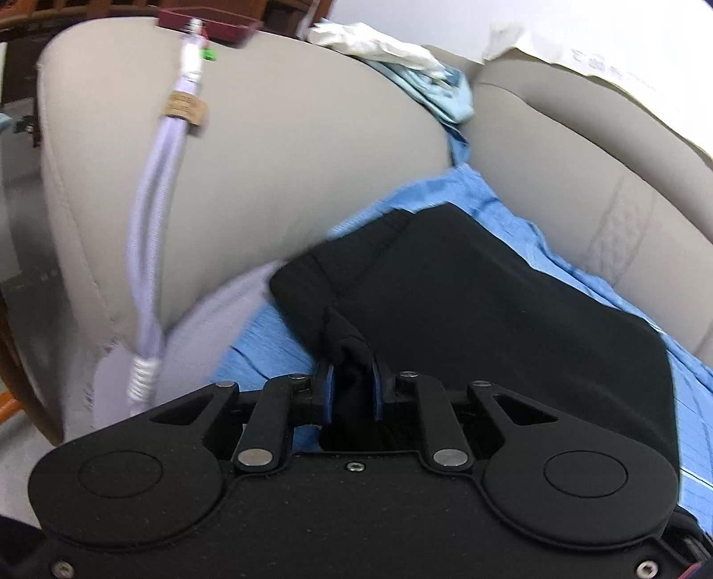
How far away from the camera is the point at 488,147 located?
54.8 centimetres

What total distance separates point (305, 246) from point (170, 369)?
0.14 meters

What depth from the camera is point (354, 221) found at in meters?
0.30

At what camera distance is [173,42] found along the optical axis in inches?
6.27

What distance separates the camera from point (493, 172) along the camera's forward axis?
546 mm

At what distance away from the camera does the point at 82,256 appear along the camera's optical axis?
5.37 inches

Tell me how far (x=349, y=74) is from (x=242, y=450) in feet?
1.39

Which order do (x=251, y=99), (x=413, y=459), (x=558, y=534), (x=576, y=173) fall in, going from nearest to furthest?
(x=558, y=534) < (x=413, y=459) < (x=251, y=99) < (x=576, y=173)

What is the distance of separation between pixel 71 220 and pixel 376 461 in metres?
0.18

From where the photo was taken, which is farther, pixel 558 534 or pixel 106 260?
pixel 106 260

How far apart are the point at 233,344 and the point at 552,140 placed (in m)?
0.62

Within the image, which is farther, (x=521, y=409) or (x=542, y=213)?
(x=542, y=213)

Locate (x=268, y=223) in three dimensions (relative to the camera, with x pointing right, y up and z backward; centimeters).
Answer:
(-5.9, 4.3, -21.7)

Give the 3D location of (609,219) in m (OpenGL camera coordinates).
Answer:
(0.459, 0.123, -0.466)

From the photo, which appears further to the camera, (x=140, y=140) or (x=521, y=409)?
(x=140, y=140)

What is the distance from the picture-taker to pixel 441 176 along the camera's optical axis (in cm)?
46.4

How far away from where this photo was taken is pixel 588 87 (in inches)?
17.83

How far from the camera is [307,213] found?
249 millimetres

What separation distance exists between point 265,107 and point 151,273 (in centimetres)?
14.7

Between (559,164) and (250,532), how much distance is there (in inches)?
25.78

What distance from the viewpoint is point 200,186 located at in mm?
168

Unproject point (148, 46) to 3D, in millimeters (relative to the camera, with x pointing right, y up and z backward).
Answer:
(-138, 161, -147)

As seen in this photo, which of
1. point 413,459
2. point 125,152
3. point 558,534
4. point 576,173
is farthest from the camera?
point 576,173
